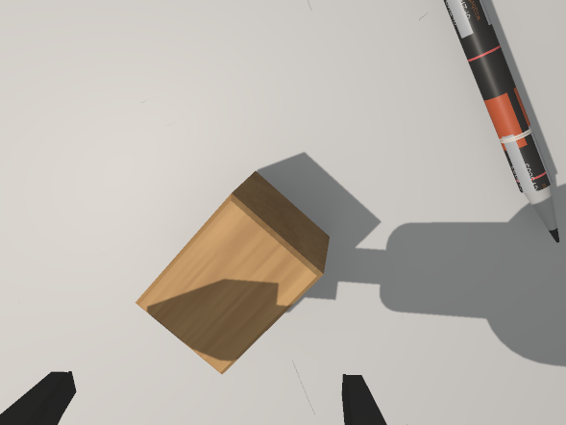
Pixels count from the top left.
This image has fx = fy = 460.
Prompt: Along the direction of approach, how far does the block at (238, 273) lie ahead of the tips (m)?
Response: about 0.026 m

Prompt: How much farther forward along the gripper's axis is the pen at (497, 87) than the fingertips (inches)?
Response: about 2.1 in

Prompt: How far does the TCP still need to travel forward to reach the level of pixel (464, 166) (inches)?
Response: about 2.3 in

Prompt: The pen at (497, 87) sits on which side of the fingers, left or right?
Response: right

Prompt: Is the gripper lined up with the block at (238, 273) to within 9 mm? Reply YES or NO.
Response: NO

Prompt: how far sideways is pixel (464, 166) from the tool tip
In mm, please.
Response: right: 83 mm

